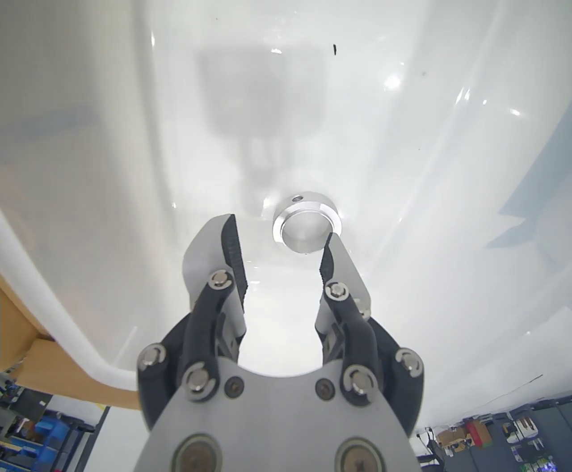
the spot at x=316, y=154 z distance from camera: 134 millimeters.
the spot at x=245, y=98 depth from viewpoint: 116 millimeters.
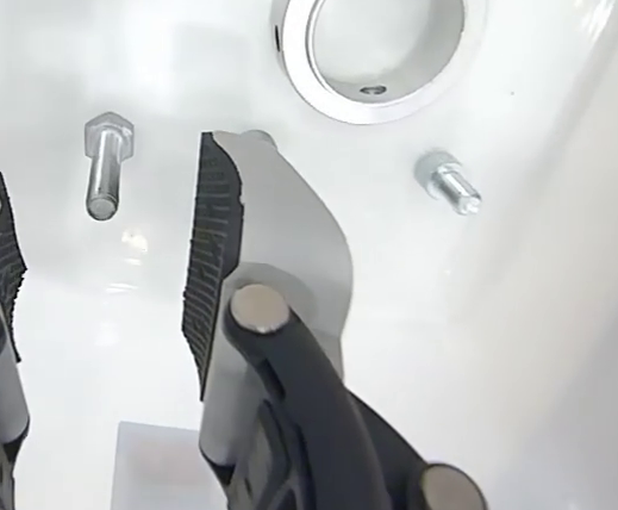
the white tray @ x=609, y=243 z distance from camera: 215 millimeters.
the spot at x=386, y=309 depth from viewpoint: 213 millimeters.
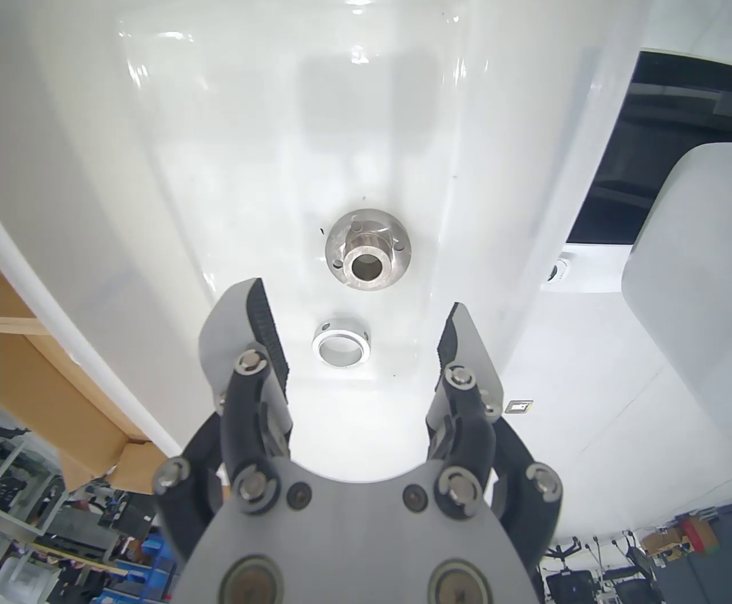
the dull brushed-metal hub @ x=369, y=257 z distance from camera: 169 millimeters.
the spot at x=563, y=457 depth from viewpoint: 1936 millimeters.
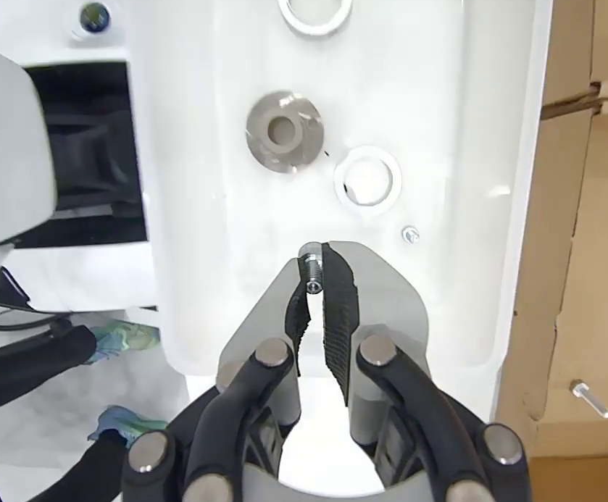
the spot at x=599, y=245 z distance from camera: 251 millimeters.
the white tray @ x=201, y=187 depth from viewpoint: 279 millimeters.
